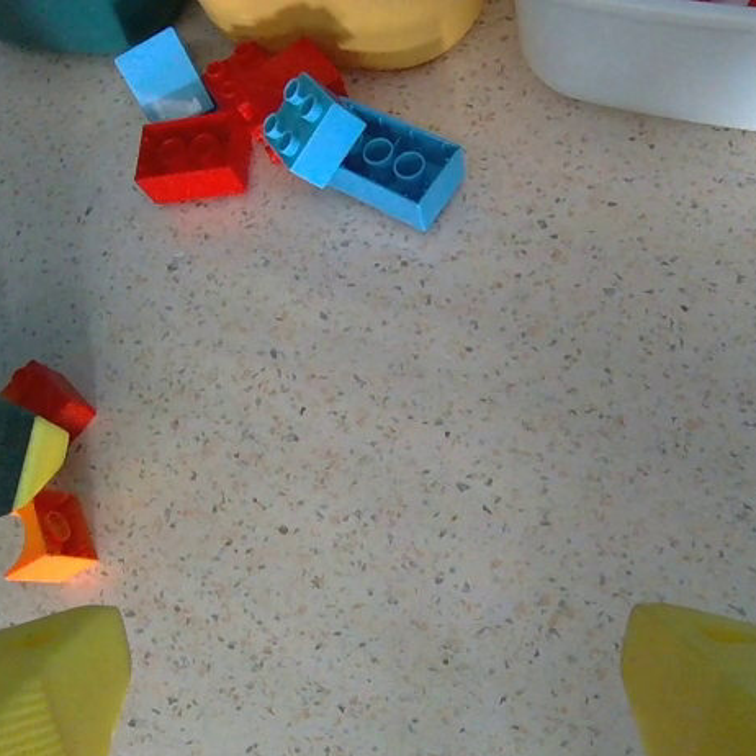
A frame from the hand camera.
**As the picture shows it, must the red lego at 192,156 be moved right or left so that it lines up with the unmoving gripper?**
right

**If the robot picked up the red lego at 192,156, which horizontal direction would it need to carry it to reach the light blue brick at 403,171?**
right

